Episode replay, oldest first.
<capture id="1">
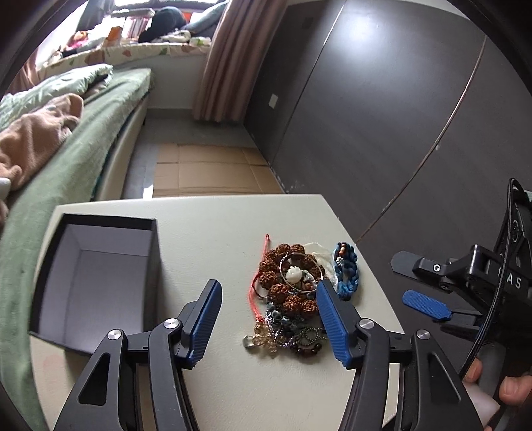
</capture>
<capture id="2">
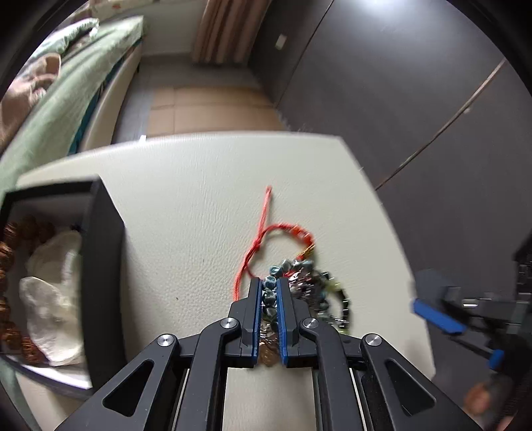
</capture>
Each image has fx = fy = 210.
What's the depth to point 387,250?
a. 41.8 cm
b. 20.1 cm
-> b.
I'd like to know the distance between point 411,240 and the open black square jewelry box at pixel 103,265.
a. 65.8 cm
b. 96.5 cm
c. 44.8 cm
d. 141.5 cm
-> a.
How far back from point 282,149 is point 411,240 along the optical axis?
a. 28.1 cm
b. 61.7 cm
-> a.
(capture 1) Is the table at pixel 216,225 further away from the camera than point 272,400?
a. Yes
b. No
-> a.
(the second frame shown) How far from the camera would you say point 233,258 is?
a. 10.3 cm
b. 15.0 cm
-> b.
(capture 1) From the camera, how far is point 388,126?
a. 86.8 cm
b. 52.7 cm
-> b.
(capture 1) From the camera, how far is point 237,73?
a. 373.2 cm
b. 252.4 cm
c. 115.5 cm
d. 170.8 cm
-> c.
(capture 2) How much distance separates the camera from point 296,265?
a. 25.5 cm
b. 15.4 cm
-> b.
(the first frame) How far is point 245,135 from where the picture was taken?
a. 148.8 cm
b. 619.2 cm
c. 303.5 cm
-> a.
